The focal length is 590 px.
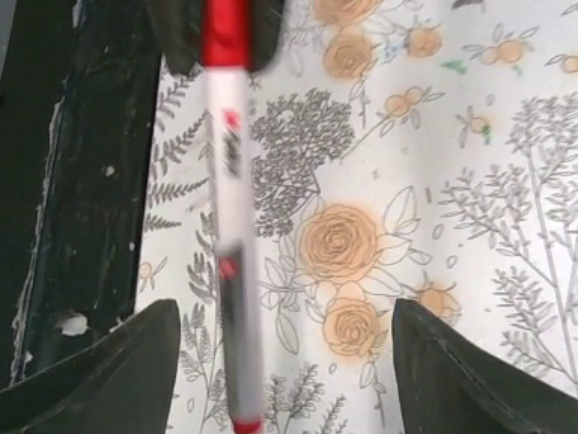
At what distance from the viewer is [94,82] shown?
374mm

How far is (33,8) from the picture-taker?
0.417 metres

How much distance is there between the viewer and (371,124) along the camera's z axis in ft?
0.994

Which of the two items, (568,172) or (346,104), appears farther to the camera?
(346,104)

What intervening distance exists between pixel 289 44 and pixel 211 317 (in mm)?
158

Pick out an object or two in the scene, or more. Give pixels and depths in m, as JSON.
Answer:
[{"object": "red marker", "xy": [226, 155], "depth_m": 0.135}]

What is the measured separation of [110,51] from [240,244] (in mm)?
281

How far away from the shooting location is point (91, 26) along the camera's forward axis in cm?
39.3

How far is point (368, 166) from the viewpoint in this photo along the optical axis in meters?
0.295

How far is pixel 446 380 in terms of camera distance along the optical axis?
3.91 inches

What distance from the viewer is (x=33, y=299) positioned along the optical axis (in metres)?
0.328

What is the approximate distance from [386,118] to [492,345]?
123 mm

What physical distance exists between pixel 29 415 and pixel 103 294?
247mm

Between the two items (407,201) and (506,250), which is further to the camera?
(407,201)

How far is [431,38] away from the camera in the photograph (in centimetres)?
31.1

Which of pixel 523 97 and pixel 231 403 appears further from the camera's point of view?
pixel 523 97

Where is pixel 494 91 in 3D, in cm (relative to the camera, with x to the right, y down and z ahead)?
(10.0, -6.1, 28.9)

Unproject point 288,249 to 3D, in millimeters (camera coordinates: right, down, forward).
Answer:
(0, 16, 291)
